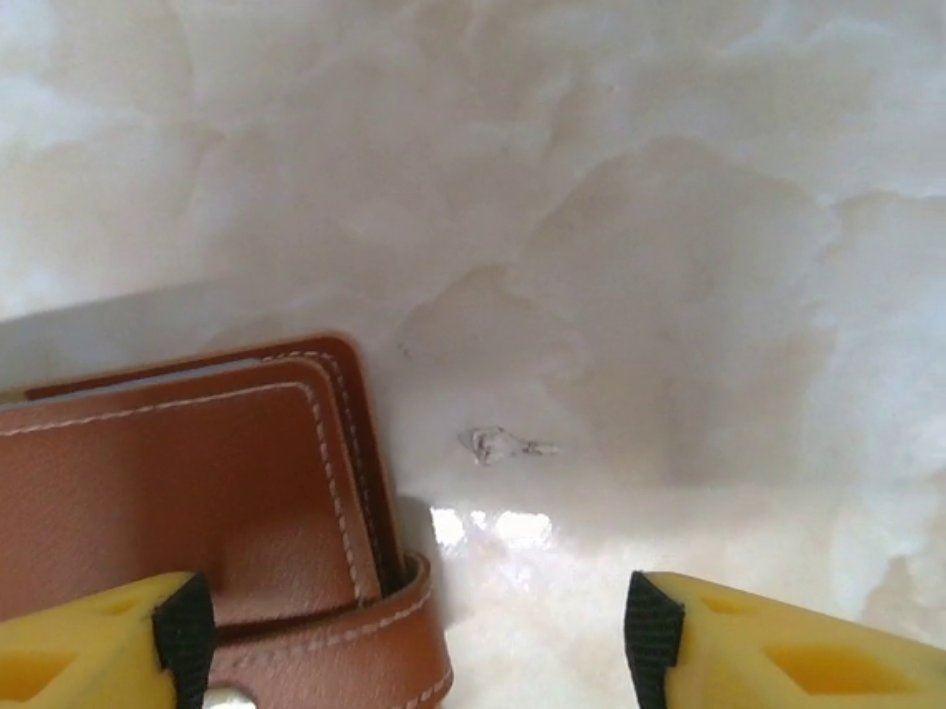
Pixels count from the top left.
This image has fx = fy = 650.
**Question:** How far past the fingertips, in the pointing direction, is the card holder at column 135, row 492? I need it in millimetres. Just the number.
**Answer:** 11

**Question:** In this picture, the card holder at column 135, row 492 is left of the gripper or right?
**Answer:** left

